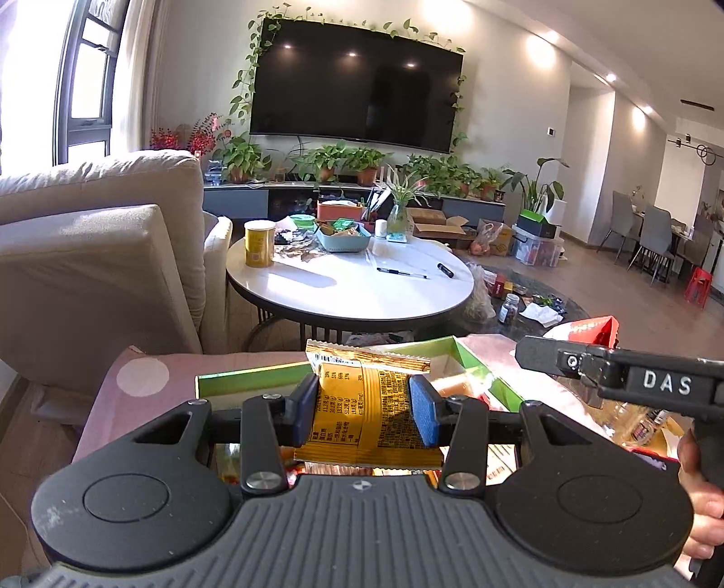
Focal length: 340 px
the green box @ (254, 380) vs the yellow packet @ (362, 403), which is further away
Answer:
The green box, by depth.
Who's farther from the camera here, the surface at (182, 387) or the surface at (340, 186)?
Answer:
It would be the surface at (340, 186).
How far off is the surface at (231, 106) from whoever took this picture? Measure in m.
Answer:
Looks like 1.95 m.
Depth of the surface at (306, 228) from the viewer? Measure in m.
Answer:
Close to 1.15 m.
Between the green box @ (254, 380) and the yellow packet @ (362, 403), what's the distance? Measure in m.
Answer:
Around 0.18 m.
